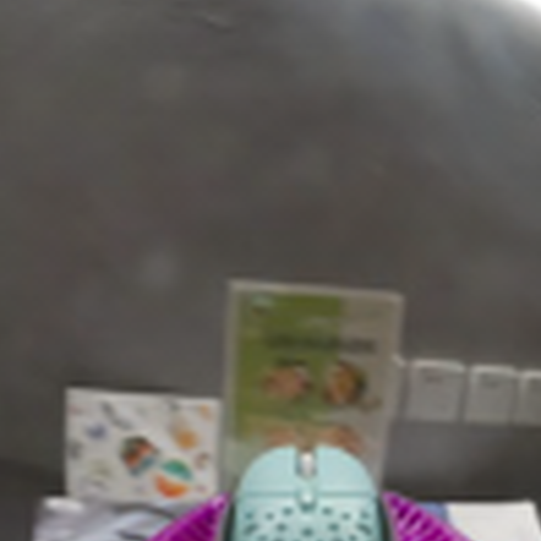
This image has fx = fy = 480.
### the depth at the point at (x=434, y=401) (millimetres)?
676 mm.

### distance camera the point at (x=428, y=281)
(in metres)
It's about 0.68 m away.

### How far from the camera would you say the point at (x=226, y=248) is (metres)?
Depth: 0.65 m.

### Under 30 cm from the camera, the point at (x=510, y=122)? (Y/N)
N

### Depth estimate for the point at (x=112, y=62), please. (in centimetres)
I'd estimate 63 cm.

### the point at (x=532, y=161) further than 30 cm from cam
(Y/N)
Y

